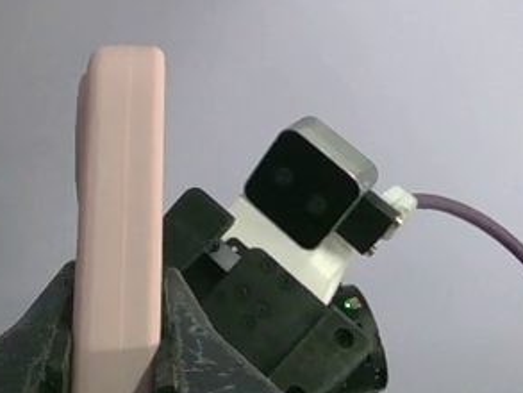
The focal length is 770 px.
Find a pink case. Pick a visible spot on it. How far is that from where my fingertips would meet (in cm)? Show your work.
Where the fingertips would meet: pixel (127, 278), depth: about 14.9 cm
Pink case: pixel (120, 97), depth: about 11.5 cm
Ahead = object depth - fingertip depth = 11.5 - 14.9 = -3.4 cm
Right of the fingertips: about 0.0 cm
Down from the fingertips: about -3.1 cm
Total distance = sqrt(ahead^2 + right^2 + down^2) = sqrt((-3.4)^2 + 0.0^2 + (-3.1)^2) = 4.6 cm
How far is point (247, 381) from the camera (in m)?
0.090
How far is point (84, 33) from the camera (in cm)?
81.6
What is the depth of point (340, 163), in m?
0.313
